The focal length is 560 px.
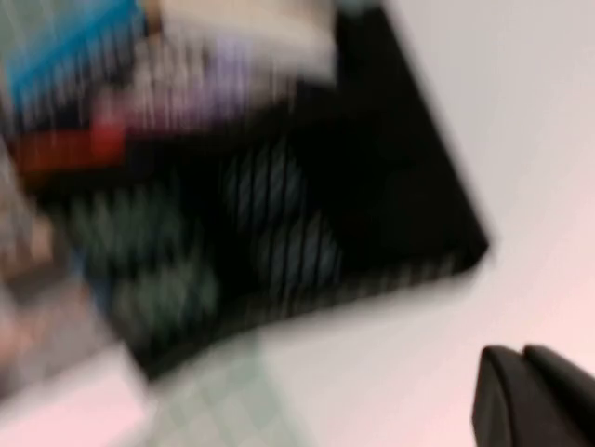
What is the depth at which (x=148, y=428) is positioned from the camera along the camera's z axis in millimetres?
430

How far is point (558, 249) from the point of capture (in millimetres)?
530

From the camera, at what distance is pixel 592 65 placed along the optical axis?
0.521 meters

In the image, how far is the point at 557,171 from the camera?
20.84 inches

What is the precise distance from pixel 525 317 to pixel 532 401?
493 millimetres

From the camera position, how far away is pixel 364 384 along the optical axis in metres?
0.596

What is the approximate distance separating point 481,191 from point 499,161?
3.3cm

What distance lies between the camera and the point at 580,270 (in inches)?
20.59

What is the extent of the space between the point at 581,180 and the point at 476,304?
151 millimetres

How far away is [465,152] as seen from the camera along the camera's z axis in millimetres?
553

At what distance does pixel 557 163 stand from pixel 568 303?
0.428 ft

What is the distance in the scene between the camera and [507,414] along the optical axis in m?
0.088

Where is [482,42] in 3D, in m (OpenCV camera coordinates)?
(0.185, -0.181, 0.546)

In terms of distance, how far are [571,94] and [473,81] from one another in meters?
0.088

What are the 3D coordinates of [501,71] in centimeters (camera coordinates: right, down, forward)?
(20.2, -15.2, 54.2)

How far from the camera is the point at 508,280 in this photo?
545 mm

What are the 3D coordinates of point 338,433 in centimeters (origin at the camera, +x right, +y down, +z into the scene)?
(5.1, 21.5, 59.8)

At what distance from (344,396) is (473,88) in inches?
13.43
